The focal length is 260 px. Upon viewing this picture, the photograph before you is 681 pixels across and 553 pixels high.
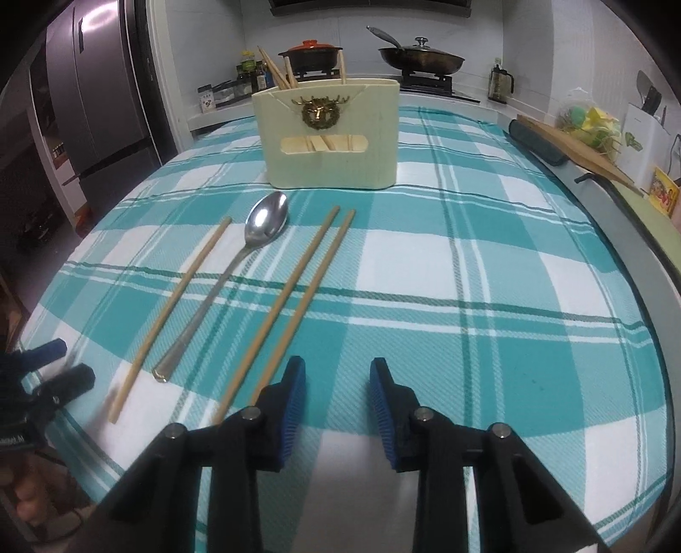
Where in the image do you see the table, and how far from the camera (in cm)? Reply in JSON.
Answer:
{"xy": [511, 297], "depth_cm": 17.1}

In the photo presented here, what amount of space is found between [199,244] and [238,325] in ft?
0.407

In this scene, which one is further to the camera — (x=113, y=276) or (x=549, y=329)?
(x=113, y=276)

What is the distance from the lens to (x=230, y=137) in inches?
21.06

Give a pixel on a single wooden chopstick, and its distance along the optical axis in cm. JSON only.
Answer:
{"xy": [170, 303], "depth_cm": 18.8}

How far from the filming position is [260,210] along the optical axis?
0.231 m

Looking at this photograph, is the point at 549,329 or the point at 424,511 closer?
the point at 424,511

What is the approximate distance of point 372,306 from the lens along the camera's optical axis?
178 mm

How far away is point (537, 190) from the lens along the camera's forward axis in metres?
0.286

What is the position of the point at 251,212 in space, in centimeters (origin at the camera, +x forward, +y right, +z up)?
(23.9, -8.3, 8.0)

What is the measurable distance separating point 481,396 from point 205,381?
169 mm

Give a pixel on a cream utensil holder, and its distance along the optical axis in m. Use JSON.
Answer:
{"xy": [327, 135], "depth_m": 0.237}

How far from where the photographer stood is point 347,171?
0.880 feet

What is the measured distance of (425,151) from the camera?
1.185 ft

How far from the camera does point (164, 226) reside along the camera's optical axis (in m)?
0.278

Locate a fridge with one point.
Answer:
[97, 85]

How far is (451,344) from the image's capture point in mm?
153

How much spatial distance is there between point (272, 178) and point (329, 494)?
31.9 cm

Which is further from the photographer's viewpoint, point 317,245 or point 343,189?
point 343,189

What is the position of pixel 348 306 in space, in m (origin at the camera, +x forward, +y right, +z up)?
(0.179, 0.008, -0.008)

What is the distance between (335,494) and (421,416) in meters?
0.070

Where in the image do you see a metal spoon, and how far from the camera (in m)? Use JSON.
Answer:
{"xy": [266, 219], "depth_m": 0.228}
